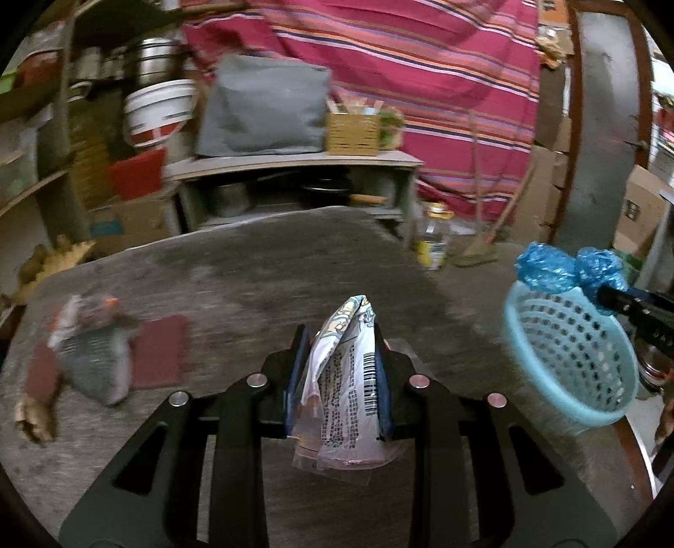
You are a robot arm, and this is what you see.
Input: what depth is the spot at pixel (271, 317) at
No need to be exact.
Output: Somewhere near 26 centimeters.
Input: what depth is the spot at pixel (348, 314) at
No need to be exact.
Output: Somewhere near 11 centimeters.
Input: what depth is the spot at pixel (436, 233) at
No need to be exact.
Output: Somewhere near 109 centimeters.
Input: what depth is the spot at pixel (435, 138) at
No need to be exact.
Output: Somewhere near 107 centimeters.
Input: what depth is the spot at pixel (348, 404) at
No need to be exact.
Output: Somewhere near 8 centimeters.
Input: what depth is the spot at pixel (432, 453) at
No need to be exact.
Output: Somewhere near 5 centimeters.
